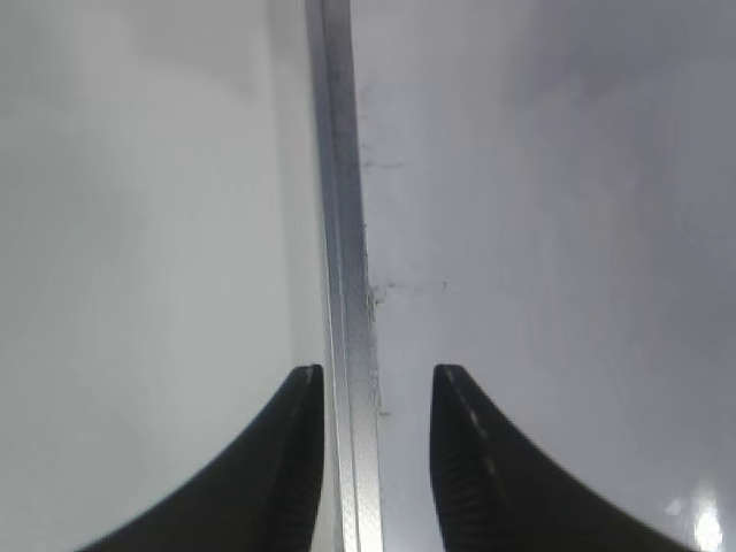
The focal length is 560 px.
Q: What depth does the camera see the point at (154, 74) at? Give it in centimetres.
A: 22.8 centimetres.
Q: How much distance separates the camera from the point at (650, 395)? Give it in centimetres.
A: 26.5 centimetres.
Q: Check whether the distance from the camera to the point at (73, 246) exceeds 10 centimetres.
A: Yes.
